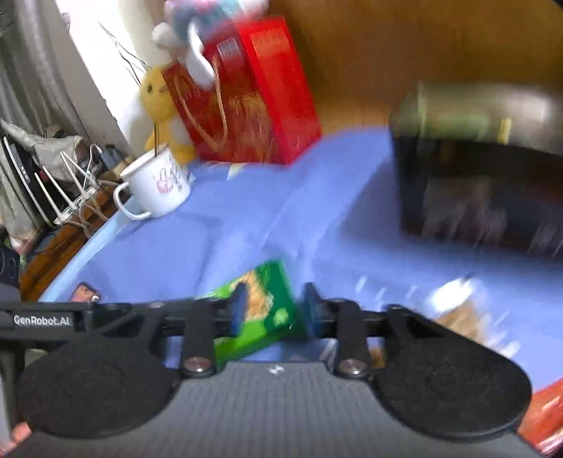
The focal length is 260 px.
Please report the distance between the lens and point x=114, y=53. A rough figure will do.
The depth is 481mm.
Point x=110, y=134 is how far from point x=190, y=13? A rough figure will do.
About 551mm apart.
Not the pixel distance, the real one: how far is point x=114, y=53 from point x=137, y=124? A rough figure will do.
Around 227mm, point to point.
